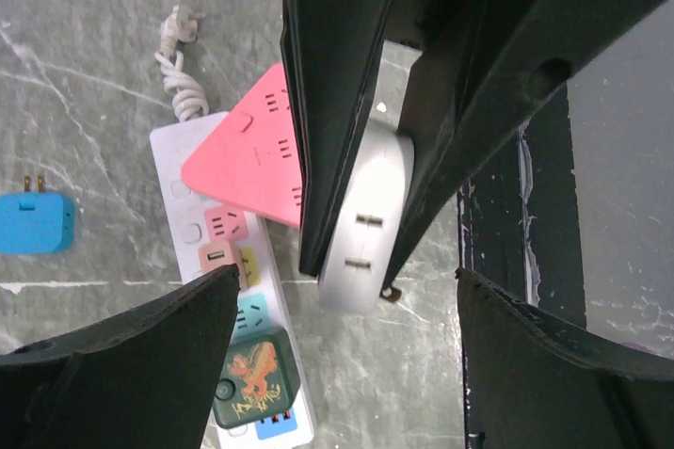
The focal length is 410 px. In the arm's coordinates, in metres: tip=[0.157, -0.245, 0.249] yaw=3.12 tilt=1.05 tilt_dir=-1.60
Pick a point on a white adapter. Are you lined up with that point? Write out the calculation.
White adapter: pixel (368, 221)
Where the gripper would land, going straight down: (346, 276)
Error right in the picture ≈ 0.007 m
Error up in the picture ≈ 0.012 m
Picture right, in the arm's axes = (cos(yaw), sin(yaw)) = (cos(3.12), sin(3.12)) = (-1.000, 0.022)
Picture up, in the arm's axes = (-sin(yaw), cos(yaw)) = (-0.022, -1.000)
Move = error right * picture right + error up * picture up = 0.007 * (-1.000, 0.022) + 0.012 * (-0.022, -1.000) = (-0.007, -0.012) m
New position = tip + move = (0.157, -0.245) + (-0.007, -0.012) = (0.150, -0.257) m
Length of the move = sqrt((-0.007)^2 + (-0.012)^2) = 0.014 m
Lined up (within 0.02 m)? 0.014 < 0.02, so yes
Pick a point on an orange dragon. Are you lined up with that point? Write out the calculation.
Orange dragon: pixel (254, 366)
Where the gripper would land, going straight down: (346, 276)
Error right in the picture ≈ -0.068 m
Error up in the picture ≈ -0.058 m
Picture right, in the arm's axes = (cos(yaw), sin(yaw)) = (cos(3.12), sin(3.12)) = (-1.000, 0.022)
Picture up, in the arm's axes = (-sin(yaw), cos(yaw)) = (-0.022, -1.000)
Move = error right * picture right + error up * picture up = -0.068 * (-1.000, 0.022) + (-0.058) * (-0.022, -1.000) = (0.069, 0.057) m
New position = tip + move = (0.157, -0.245) + (0.069, 0.057) = (0.226, -0.188) m
Length of the move = sqrt(0.069^2 + 0.057^2) = 0.089 m
Lined up (within 0.02 m)? 0.089 >= 0.02, so no
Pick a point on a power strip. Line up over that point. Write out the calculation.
Power strip: pixel (199, 216)
Where the gripper would land, going straight down: (346, 276)
Error right in the picture ≈ -0.136 m
Error up in the picture ≈ 0.058 m
Picture right, in the arm's axes = (cos(yaw), sin(yaw)) = (cos(3.12), sin(3.12)) = (-1.000, 0.022)
Picture up, in the arm's axes = (-sin(yaw), cos(yaw)) = (-0.022, -1.000)
Move = error right * picture right + error up * picture up = -0.136 * (-1.000, 0.022) + 0.058 * (-0.022, -1.000) = (0.135, -0.061) m
New position = tip + move = (0.157, -0.245) + (0.135, -0.061) = (0.292, -0.306) m
Length of the move = sqrt(0.135^2 + (-0.061)^2) = 0.148 m
Lined up to begin with (within 0.02 m)? 0.148 >= 0.02, so no
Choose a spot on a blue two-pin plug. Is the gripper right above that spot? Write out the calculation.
Blue two-pin plug: pixel (33, 216)
Where the gripper would land, going straight down: (346, 276)
Error right in the picture ≈ -0.291 m
Error up in the picture ≈ 0.058 m
Picture right, in the arm's axes = (cos(yaw), sin(yaw)) = (cos(3.12), sin(3.12)) = (-1.000, 0.022)
Picture up, in the arm's axes = (-sin(yaw), cos(yaw)) = (-0.022, -1.000)
Move = error right * picture right + error up * picture up = -0.291 * (-1.000, 0.022) + 0.058 * (-0.022, -1.000) = (0.290, -0.064) m
New position = tip + move = (0.157, -0.245) + (0.290, -0.064) = (0.447, -0.309) m
Length of the move = sqrt(0.290^2 + (-0.064)^2) = 0.297 m
Lined up (within 0.02 m)? 0.297 >= 0.02, so no
